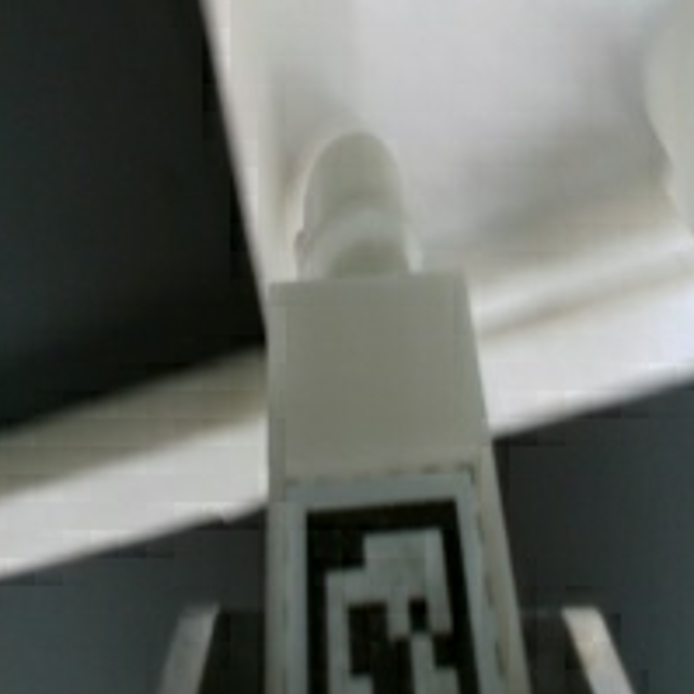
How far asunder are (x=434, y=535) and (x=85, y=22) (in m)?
0.131

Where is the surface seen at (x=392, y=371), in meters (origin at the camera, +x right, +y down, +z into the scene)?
(0.007, 0.002, 0.087)

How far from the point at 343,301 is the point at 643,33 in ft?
0.265

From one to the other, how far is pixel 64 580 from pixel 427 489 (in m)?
0.183

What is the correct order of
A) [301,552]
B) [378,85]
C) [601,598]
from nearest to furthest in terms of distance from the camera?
[301,552]
[378,85]
[601,598]

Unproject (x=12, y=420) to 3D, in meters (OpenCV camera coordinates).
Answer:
(-0.119, 0.015, 0.197)

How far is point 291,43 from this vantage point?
4.72 inches

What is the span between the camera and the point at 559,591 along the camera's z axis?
0.232 meters

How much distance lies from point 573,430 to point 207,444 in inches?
5.29

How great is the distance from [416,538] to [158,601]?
6.65 inches

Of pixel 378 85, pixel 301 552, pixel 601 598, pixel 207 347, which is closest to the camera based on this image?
pixel 301 552

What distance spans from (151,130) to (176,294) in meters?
0.032

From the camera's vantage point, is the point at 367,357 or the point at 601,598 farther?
the point at 601,598

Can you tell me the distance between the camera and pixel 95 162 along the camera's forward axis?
167 mm

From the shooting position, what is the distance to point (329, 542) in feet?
0.251

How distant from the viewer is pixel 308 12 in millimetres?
118

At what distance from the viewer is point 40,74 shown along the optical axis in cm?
15.7

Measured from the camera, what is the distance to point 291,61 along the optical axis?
12.1 cm

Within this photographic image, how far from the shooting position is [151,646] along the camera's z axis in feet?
0.744

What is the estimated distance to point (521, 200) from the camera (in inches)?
5.23

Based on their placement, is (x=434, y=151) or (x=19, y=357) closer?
(x=434, y=151)

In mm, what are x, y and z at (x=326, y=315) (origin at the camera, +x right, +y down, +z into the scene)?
(-3, -3, 91)

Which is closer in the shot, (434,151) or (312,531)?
(312,531)
